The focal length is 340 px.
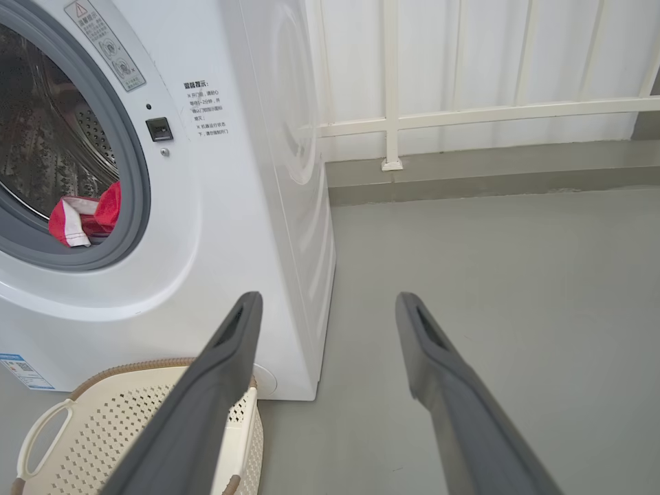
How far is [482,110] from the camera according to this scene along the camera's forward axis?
1.032 m

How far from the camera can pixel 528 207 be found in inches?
37.39

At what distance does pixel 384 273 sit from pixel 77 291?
1.970ft

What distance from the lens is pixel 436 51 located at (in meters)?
0.999

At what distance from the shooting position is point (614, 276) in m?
0.695

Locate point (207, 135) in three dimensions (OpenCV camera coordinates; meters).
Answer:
(-0.114, -0.104, 0.306)

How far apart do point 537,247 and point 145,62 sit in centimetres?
85.1

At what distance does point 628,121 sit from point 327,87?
3.192 feet

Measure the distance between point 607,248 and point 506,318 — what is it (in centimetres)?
34.1

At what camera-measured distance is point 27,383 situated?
610 mm

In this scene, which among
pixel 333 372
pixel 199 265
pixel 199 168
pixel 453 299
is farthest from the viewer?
pixel 453 299

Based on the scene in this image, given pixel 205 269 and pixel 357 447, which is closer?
pixel 205 269

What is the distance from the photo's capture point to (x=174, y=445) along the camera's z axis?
2.12 inches

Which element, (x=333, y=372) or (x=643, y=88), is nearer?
(x=333, y=372)

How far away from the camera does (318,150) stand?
0.635 m

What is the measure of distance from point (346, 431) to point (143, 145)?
474 millimetres

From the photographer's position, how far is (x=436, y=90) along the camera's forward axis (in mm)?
1059

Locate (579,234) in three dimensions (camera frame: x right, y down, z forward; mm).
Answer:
(606, -33, 826)

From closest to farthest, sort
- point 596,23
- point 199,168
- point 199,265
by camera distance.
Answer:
point 199,168, point 199,265, point 596,23

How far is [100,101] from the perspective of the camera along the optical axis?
31.3cm

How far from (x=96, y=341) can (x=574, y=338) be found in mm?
793

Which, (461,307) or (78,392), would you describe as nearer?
(78,392)

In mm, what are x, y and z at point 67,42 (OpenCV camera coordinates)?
(-239, -188, 287)
